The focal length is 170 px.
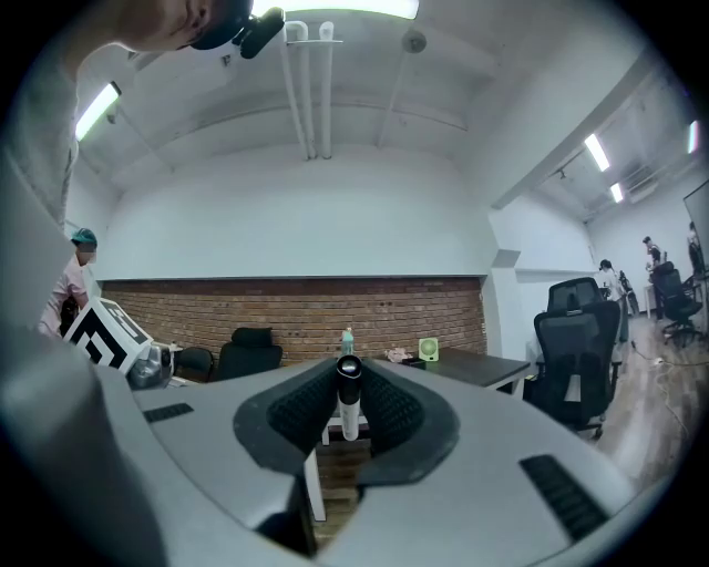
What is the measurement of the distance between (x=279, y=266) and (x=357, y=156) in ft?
4.917

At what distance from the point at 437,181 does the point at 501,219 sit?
33.61 inches

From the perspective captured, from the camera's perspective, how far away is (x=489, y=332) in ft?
4.624

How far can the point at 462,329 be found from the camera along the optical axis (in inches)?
56.74

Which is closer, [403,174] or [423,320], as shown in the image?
[423,320]

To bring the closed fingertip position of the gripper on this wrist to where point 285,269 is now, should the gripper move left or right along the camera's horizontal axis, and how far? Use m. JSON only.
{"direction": "left", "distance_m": 0.544}

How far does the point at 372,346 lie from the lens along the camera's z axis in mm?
1342

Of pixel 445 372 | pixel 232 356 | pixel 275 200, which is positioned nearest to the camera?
pixel 445 372

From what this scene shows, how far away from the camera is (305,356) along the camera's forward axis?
50.22 inches

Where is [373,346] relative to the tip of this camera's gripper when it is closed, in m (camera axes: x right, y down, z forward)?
(0.177, 0.506, 1.236)

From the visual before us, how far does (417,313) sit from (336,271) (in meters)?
0.812

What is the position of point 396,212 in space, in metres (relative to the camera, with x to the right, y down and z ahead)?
(0.407, -0.649, 1.513)

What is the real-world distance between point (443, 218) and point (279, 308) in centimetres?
181.0

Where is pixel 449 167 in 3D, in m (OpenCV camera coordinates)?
(1.278, -1.498, 1.812)

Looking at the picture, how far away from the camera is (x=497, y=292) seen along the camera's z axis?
4.472ft

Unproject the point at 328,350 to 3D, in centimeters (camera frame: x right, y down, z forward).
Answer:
(-20.6, 58.3, 130.3)

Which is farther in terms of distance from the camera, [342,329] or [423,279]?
[423,279]

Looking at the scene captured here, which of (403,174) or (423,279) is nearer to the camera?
(423,279)

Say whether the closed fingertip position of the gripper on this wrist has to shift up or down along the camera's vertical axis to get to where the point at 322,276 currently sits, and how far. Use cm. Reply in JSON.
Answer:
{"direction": "up", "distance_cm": 8.0}

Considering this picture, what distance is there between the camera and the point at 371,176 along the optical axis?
63.00 inches

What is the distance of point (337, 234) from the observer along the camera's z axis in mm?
1400

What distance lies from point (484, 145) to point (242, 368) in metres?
3.120

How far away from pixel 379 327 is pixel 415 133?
2309mm

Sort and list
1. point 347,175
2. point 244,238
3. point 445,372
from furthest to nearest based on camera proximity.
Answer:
point 347,175, point 244,238, point 445,372

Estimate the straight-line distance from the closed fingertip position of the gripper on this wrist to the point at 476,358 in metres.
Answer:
1.261

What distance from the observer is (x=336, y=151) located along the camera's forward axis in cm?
166.2

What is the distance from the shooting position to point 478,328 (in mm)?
1459
